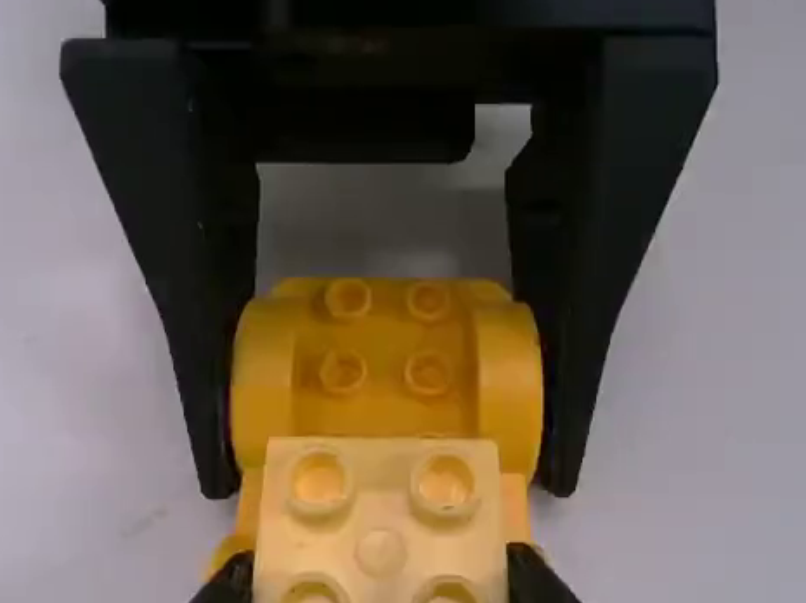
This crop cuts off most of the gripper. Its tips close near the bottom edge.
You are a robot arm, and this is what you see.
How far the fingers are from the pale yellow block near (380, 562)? 1.4 centimeters
